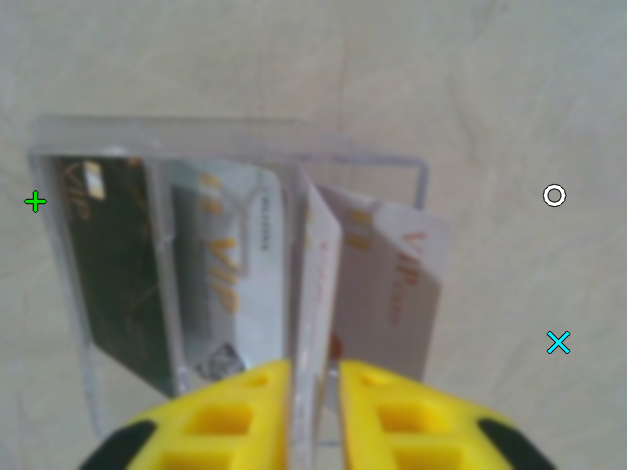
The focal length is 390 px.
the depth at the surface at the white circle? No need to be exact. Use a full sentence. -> The surface at the white circle appears at a camera distance of 18 cm.
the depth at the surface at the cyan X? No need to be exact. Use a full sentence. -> Seen from the camera, the surface at the cyan X lies at a depth of 23 cm.
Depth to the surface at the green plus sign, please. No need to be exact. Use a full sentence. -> Relative to the camera, the surface at the green plus sign sits at a depth of 14 cm.
